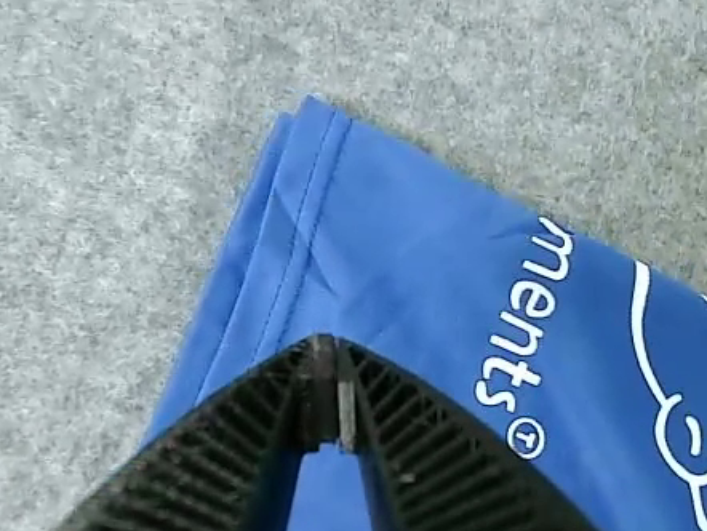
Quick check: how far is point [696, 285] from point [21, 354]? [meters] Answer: Around 0.210 m.
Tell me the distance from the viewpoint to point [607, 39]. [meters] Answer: Around 0.230 m.
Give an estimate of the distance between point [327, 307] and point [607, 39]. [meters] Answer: Around 0.124 m.
